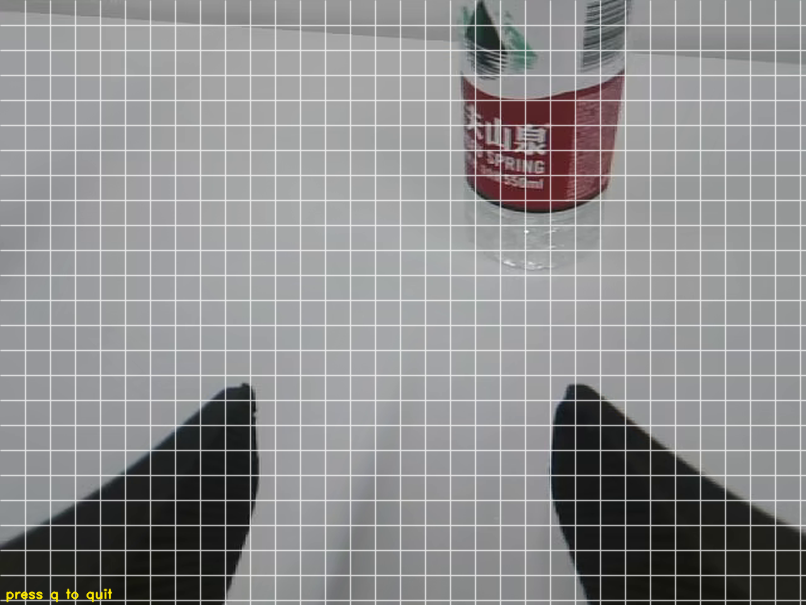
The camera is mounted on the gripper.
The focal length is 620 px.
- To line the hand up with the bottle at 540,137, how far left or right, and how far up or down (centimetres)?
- Right by 5.5cm / up by 2.6cm
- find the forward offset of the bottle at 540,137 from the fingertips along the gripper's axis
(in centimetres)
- Roughly 13.1cm
